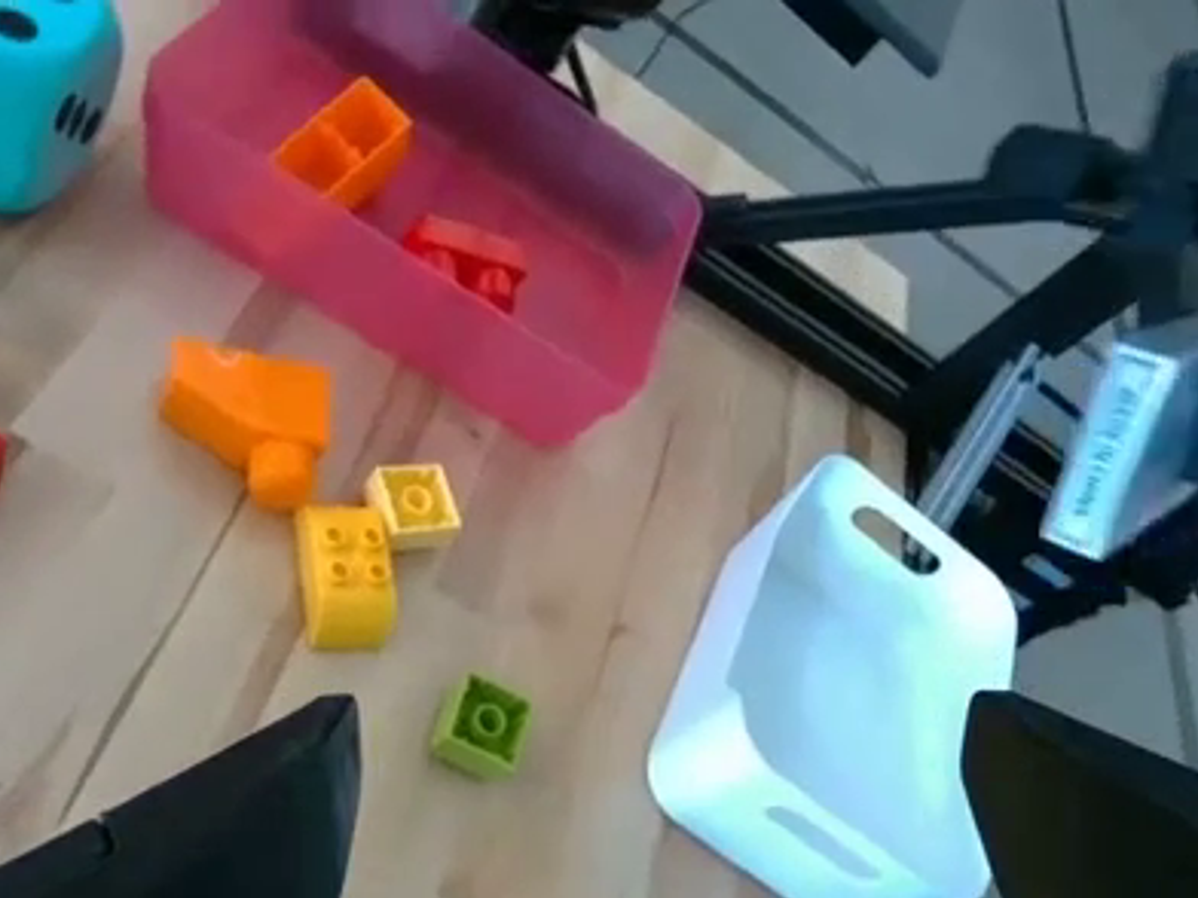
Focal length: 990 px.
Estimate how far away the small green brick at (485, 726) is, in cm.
40.9
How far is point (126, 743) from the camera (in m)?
0.343
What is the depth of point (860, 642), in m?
0.541
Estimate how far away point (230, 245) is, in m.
0.453
